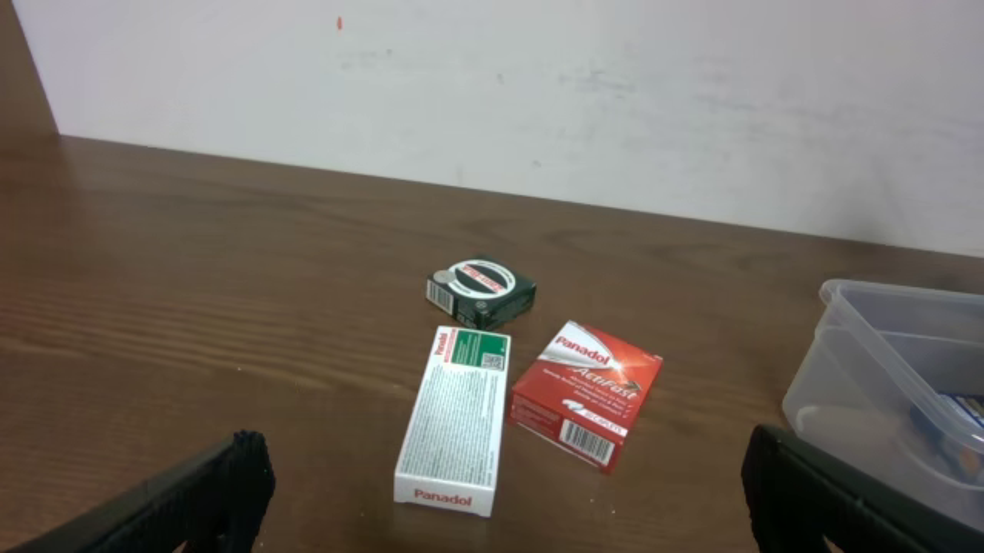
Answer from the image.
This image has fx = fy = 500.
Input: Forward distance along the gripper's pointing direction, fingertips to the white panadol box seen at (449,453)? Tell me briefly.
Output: About 12.0 cm, forward only.
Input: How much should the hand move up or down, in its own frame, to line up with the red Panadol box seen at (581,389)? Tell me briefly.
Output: You'd move 12.0 cm down.
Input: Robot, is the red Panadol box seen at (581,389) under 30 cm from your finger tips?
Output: yes
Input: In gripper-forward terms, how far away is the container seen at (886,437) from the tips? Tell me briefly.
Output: 11.8 cm forward.
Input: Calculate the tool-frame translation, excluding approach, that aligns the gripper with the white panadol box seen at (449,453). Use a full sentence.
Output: It's 2.3 cm to the left and 12.2 cm down in the gripper's frame.
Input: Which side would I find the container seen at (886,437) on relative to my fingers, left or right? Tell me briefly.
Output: Right for the container seen at (886,437).
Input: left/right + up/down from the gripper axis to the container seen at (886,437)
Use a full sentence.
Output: It's 19.7 cm to the right and 10.9 cm down in the gripper's frame.
